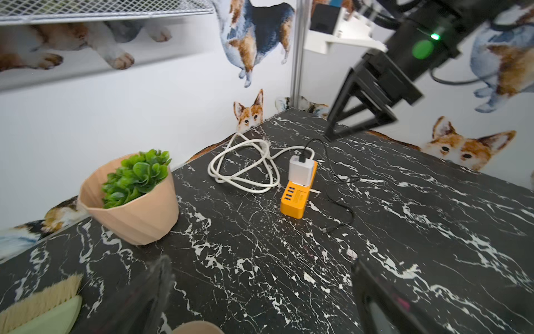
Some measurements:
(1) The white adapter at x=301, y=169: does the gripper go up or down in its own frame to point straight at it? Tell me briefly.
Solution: You'd move down.
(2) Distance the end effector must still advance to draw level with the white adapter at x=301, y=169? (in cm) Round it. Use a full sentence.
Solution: The approach depth from the fingertips to the white adapter at x=301, y=169 is about 29cm.
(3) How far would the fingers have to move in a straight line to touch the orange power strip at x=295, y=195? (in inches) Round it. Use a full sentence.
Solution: The distance separating the orange power strip at x=295, y=195 from the fingertips is 12in.
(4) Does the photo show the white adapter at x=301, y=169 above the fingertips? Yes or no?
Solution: Yes.
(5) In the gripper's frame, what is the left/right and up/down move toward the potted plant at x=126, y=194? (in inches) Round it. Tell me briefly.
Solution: Shift 8in left and 3in down.
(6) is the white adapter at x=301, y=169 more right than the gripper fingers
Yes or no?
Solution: yes
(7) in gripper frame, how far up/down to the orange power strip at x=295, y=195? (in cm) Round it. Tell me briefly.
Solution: The gripper should go 15cm down.
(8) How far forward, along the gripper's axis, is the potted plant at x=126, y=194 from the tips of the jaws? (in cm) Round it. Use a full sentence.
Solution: To be level with the potted plant at x=126, y=194, the gripper must still advance 17cm.
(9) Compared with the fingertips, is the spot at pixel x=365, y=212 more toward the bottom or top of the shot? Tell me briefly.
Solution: The spot at pixel x=365, y=212 is nearer the top of the shot than the fingertips.
